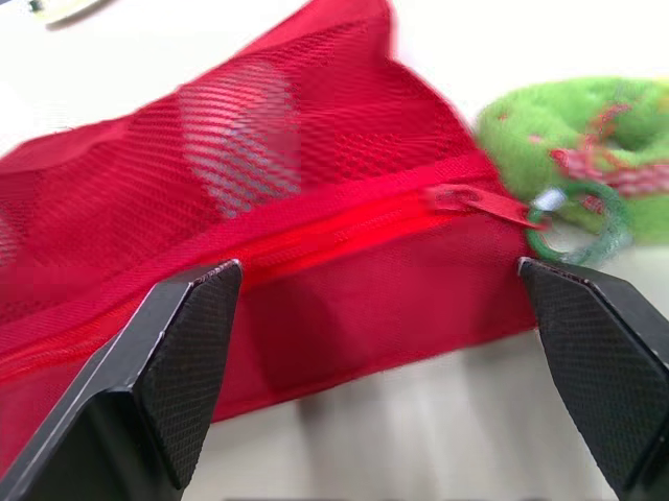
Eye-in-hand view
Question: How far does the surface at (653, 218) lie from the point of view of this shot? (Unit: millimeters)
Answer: 101 millimeters

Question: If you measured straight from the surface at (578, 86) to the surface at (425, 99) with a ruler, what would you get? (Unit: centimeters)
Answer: 4.6 centimeters

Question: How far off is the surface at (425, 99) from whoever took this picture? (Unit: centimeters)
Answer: 13.0 centimeters

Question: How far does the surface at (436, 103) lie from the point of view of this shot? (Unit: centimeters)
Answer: 12.8 centimeters

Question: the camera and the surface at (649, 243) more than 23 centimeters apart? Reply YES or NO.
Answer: NO

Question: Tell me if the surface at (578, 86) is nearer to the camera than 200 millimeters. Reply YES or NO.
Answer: YES

